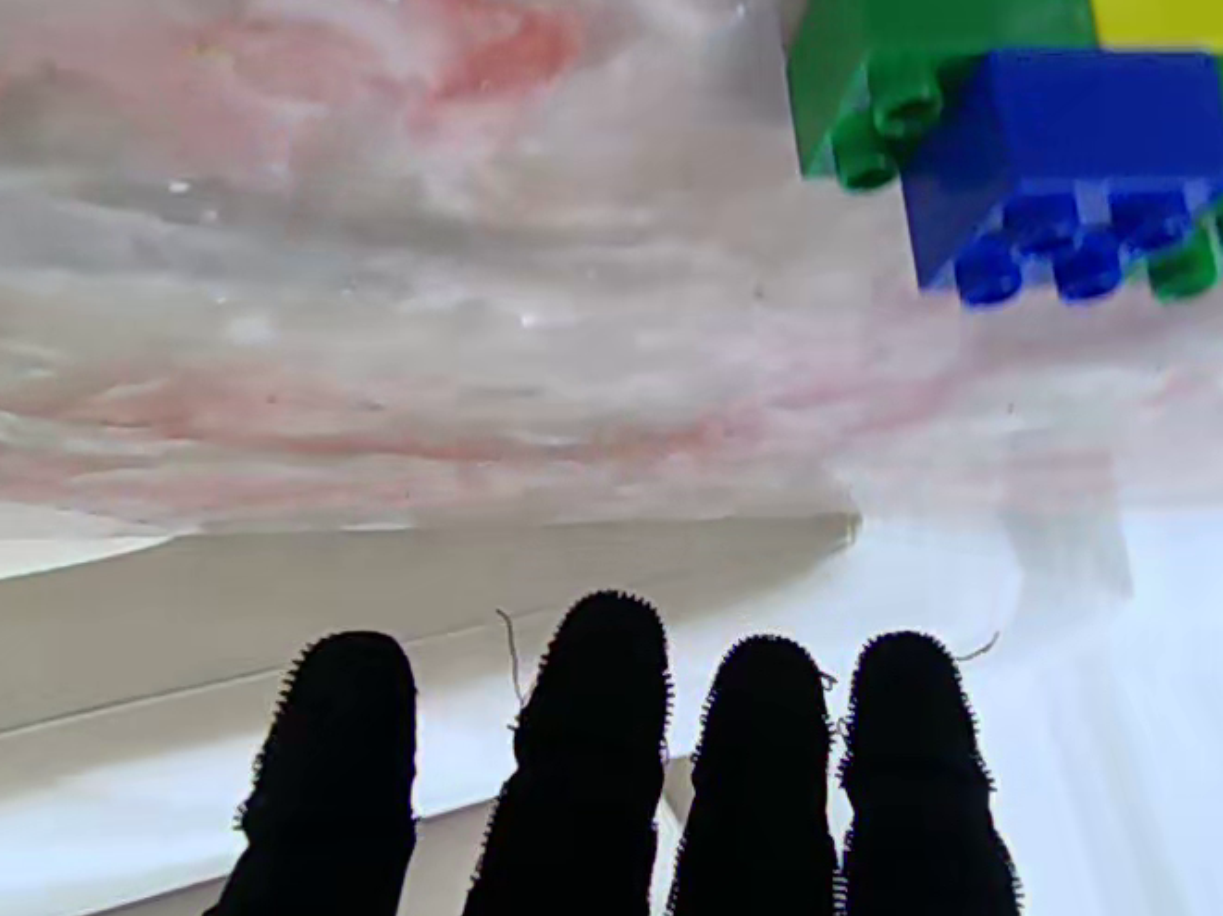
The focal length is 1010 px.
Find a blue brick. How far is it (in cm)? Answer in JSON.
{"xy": [1068, 171], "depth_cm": 12.3}
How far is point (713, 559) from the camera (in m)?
0.545
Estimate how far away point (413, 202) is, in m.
0.186
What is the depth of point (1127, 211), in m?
0.132
